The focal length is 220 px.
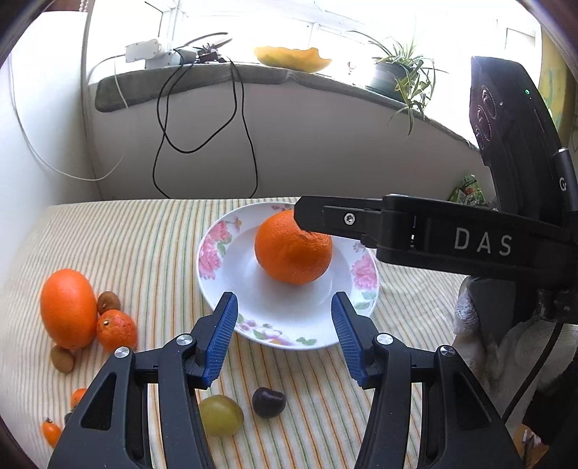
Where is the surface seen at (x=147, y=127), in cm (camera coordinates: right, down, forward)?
(-28.9, -23.6, 35.8)

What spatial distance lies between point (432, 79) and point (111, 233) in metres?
0.786

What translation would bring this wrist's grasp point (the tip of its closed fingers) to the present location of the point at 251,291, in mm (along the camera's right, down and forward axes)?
(-32, 14, 75)

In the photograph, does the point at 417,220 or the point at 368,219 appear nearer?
the point at 417,220

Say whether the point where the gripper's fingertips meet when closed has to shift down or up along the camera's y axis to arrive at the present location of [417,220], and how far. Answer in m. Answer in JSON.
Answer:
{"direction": "up", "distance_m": 0.041}

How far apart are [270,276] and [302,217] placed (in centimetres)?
12.0

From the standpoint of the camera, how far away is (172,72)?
11.73 inches

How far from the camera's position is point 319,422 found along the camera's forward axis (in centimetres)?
12.8

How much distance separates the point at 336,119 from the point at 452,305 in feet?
1.431

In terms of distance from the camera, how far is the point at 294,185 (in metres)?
0.556

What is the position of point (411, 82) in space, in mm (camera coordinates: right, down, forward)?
(271, -338, 328)

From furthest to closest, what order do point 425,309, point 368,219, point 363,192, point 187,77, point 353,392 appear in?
point 363,192, point 187,77, point 425,309, point 353,392, point 368,219

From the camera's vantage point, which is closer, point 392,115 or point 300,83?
point 300,83

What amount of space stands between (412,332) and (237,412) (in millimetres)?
192

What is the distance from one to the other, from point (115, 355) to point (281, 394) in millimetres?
118

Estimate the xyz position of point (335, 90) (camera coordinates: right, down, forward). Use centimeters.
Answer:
(10.9, -32.4, 39.4)

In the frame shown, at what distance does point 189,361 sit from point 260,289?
0.143 m

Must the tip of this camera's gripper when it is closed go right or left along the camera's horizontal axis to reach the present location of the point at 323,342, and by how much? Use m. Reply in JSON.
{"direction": "right", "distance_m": 0.029}

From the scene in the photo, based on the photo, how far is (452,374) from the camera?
49 mm

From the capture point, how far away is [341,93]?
15.79 inches

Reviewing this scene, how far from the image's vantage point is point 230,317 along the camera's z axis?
10.3cm

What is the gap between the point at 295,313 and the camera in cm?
19.8

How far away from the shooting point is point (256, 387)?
145 mm

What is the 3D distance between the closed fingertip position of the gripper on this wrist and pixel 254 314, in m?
0.061

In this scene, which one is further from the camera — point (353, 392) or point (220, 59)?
point (220, 59)

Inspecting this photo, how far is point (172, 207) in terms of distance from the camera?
0.914ft

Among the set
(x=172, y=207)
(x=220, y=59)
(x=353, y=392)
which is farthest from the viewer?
(x=220, y=59)
